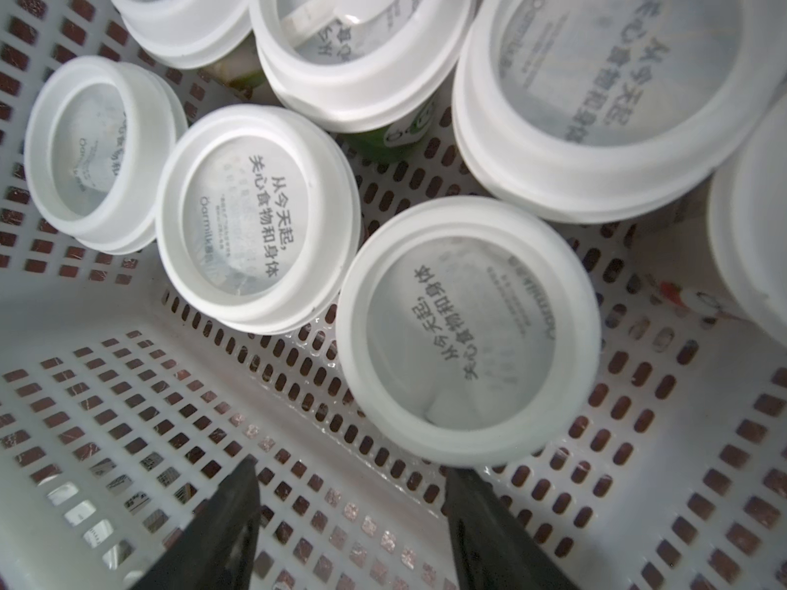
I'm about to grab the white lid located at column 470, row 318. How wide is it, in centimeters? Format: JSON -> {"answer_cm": 6.5}
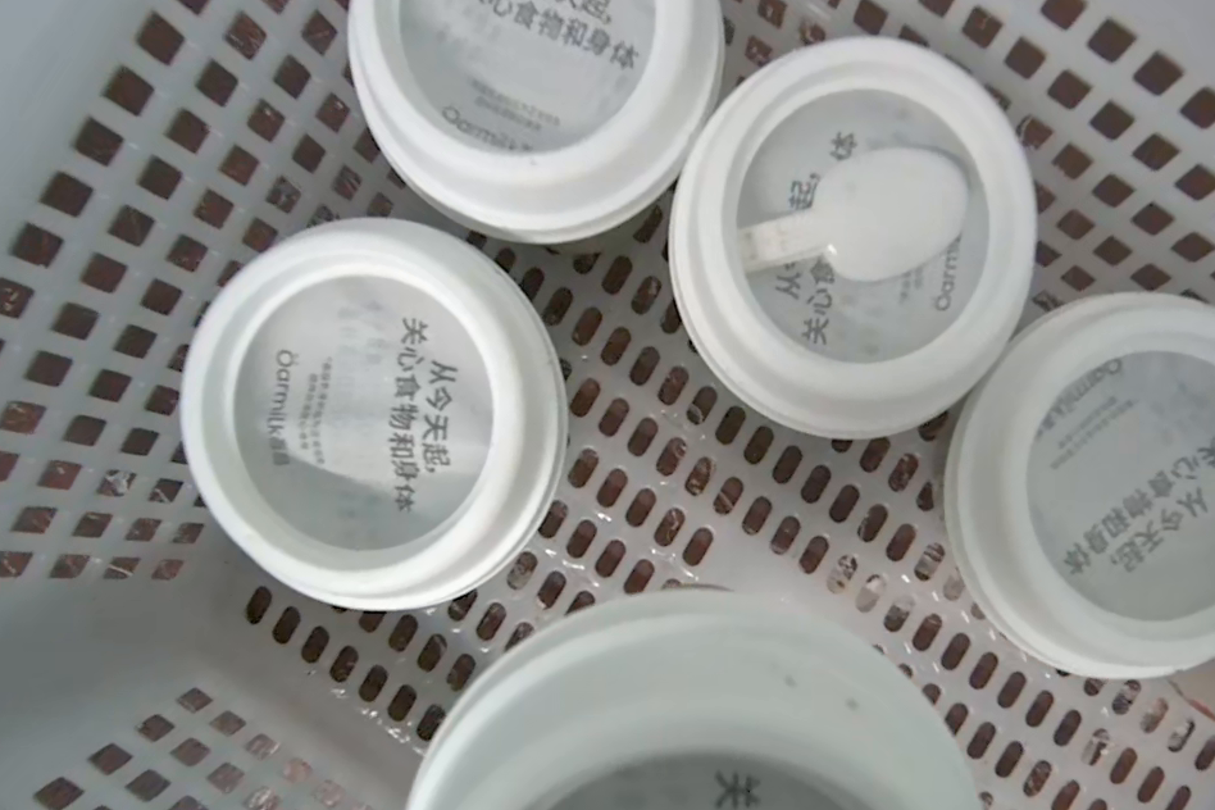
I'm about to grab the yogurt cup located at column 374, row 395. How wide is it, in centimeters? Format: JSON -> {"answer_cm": 7.0}
